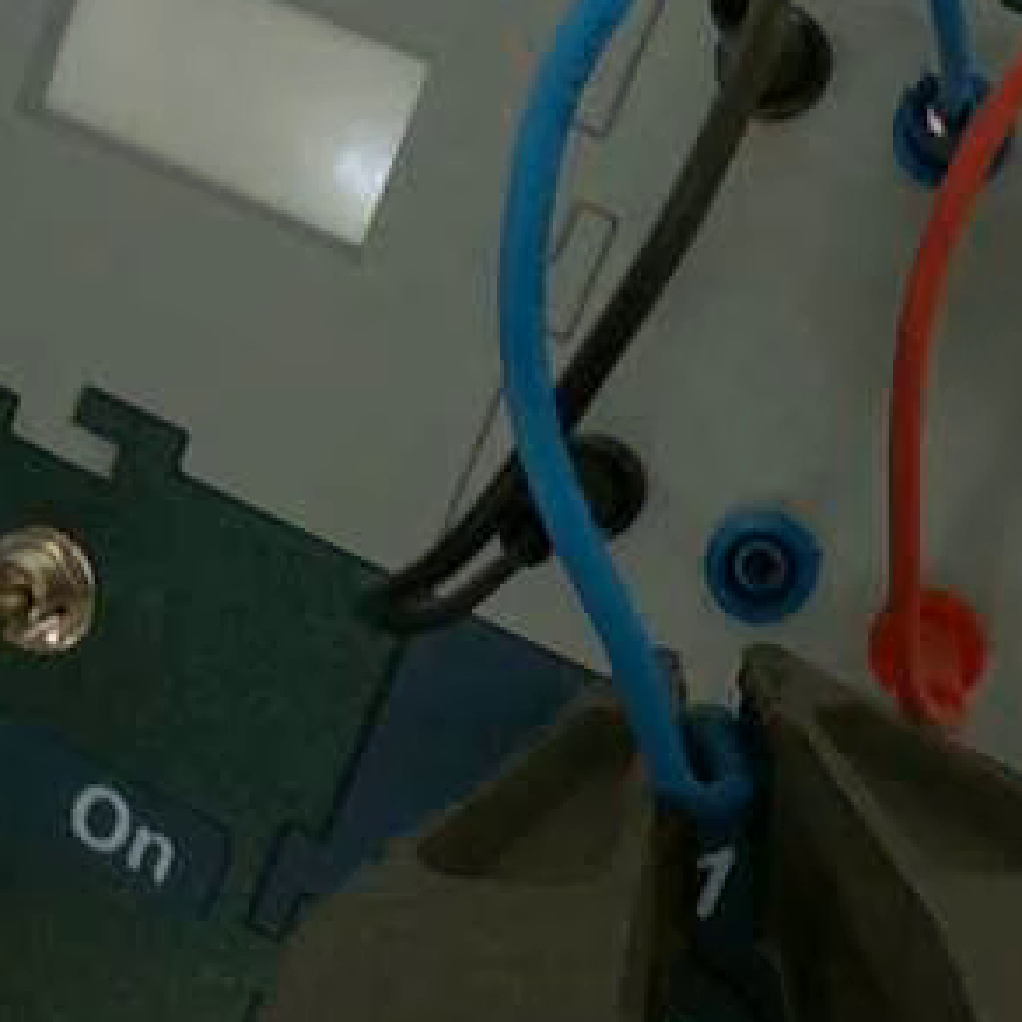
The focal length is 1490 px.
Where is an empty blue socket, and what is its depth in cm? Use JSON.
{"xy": [761, 561], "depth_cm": 18.4}
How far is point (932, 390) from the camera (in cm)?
17.9
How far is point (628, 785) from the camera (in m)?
0.10
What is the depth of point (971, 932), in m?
0.08
